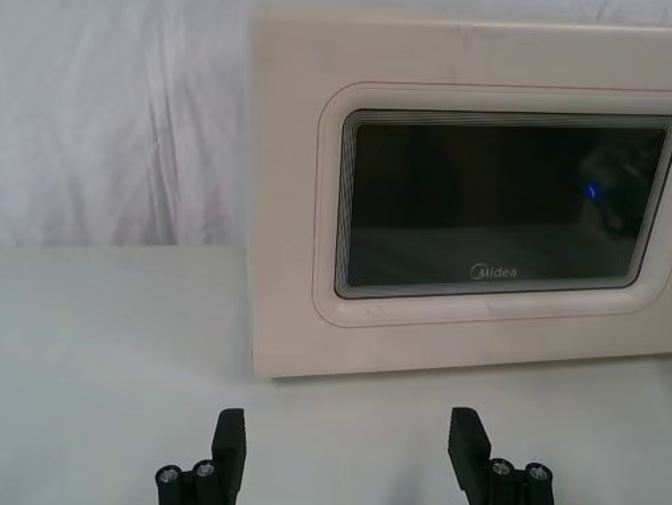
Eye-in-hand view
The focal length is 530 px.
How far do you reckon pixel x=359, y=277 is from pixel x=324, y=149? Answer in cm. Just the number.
9.4

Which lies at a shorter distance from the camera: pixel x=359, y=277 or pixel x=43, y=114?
pixel x=359, y=277

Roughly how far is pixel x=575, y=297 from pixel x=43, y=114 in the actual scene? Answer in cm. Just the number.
61.8

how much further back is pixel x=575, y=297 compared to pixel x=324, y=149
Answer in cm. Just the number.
8.4

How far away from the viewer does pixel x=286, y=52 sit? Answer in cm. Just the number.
28.3

